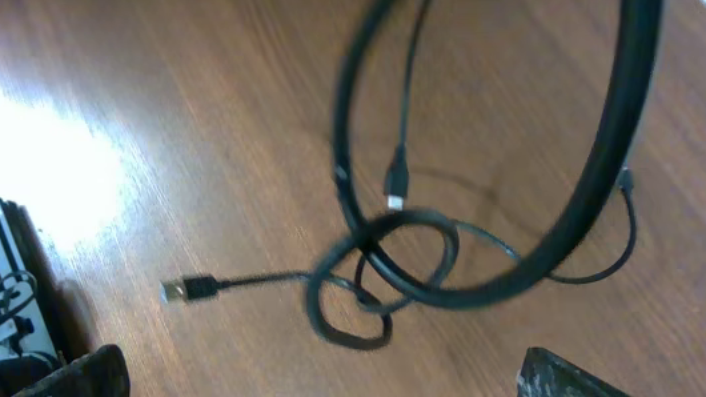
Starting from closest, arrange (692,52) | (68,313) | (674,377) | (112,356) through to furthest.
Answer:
1. (112,356)
2. (674,377)
3. (68,313)
4. (692,52)

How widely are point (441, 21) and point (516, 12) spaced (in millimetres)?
81

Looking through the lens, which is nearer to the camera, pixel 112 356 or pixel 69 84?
pixel 112 356

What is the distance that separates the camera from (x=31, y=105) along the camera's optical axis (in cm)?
47.7

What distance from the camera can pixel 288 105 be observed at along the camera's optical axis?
0.467 m

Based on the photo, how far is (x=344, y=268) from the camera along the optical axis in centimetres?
42.5

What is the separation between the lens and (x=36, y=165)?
460 mm

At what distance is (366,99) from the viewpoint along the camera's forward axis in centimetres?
46.6

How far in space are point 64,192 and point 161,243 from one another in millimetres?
130

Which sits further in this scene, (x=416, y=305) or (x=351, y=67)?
(x=351, y=67)

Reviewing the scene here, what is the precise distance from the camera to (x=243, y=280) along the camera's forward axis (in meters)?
0.421

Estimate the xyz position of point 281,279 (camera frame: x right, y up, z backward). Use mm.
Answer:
(-70, -79, -420)

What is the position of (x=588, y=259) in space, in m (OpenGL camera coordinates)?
(0.222, -0.058, -0.420)

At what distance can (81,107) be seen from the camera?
47.5cm

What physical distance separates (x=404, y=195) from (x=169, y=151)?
0.837ft

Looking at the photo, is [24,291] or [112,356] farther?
[24,291]

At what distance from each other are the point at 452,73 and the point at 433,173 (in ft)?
0.373

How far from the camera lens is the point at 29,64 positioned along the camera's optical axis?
49.0cm

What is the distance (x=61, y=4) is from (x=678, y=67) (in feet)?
2.290

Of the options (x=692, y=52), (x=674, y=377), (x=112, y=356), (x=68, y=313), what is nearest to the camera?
(x=112, y=356)

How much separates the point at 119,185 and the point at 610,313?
505 millimetres

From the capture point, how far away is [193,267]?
42.8cm

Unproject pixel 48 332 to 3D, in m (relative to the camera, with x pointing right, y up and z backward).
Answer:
(-0.291, -0.128, -0.389)
